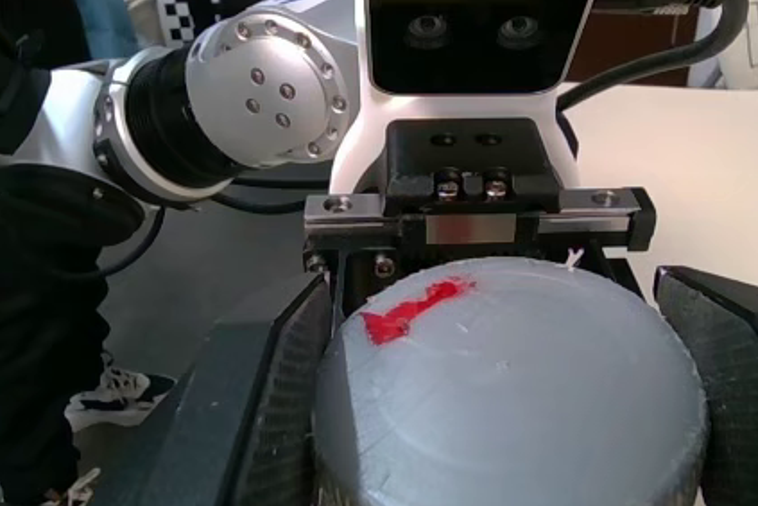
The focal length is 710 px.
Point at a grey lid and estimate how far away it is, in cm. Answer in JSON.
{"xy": [511, 418], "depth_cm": 7.7}
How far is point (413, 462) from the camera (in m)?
0.07
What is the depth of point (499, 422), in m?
0.08
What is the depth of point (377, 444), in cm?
7.6
